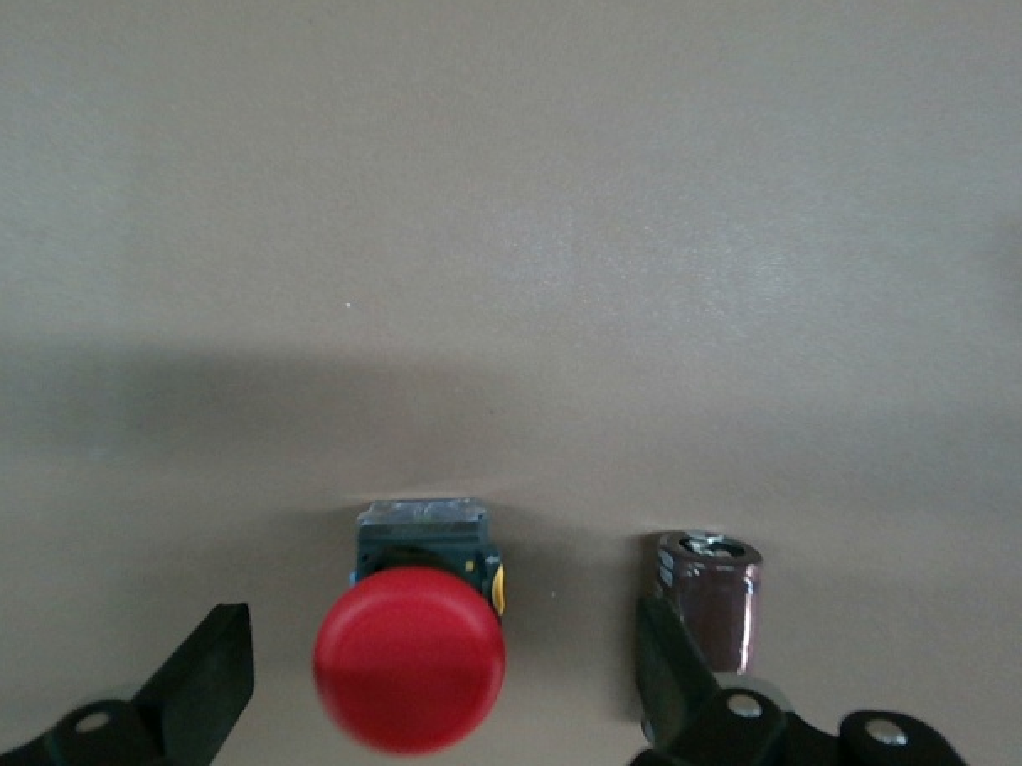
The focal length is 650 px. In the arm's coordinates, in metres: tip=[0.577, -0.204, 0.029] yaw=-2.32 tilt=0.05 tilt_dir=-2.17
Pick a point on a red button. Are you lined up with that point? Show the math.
Red button: pixel (409, 648)
Going straight down, the gripper lands at: (447, 615)
Gap right in the image ≈ -0.007 m
Gap up in the image ≈ 0.010 m (measured in the arm's xy plane; from this camera angle, the point appears below the landing spot)
Image right, in the arm's axes = (cos(yaw), sin(yaw)) = (cos(-2.32), sin(-2.32)) = (-0.681, -0.732)
Image up, in the arm's axes = (-sin(yaw), cos(yaw)) = (0.732, -0.681)
Move = gap right * image right + gap up * image up = -0.007 * (-0.681, -0.732) + 0.010 * (0.732, -0.681) = (0.012, -0.002) m
Target = tip + move = (0.577, -0.204) + (0.012, -0.002) = (0.589, -0.206) m
Distance to move = sqrt(0.012^2 + (-0.002)^2) = 0.012 m
Lined up (within 0.02 m)? 0.012 < 0.02, so yes
